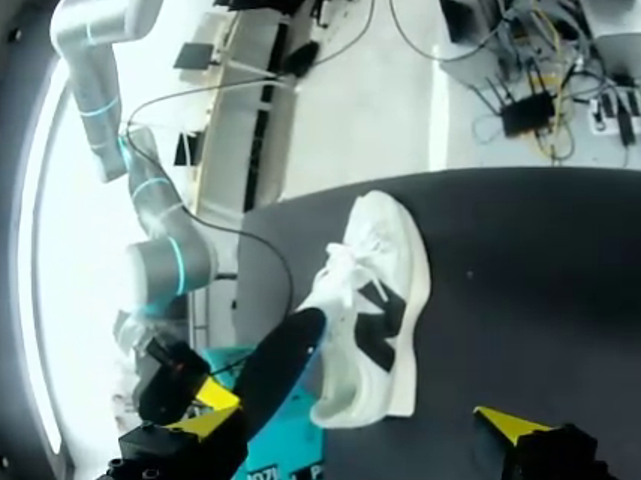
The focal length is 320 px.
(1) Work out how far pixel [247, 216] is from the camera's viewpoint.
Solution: 1.008 metres
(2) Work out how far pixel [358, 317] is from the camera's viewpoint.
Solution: 0.329 metres
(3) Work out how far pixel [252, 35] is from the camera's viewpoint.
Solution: 3.329 metres
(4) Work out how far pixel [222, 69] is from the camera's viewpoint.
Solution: 2.611 metres
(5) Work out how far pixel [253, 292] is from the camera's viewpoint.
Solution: 0.900 metres
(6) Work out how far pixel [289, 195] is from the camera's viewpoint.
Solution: 2.652 metres
